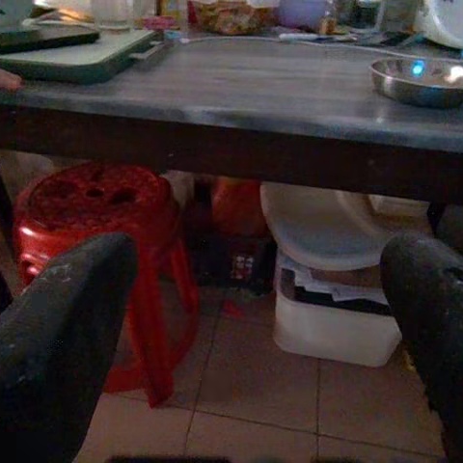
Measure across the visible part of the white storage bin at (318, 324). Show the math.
Real span ≈ 29.9 cm
Edges: (276, 305), (389, 356)
Span in pixels = √((389 − 276)² + (356 − 305)²) = 124 px
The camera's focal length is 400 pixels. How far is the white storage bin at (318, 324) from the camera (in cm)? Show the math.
Depth = focal length × real span / span in pixels = 400 × 29.9 / 124 = 96.5 cm
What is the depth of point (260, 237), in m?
1.05
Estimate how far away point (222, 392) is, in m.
0.90
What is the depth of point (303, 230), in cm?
92.3
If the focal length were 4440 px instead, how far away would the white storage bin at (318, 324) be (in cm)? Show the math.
Depth = focal length × real span / span in pixels = 4440 × 29.9 / 124 = 1070.6 cm
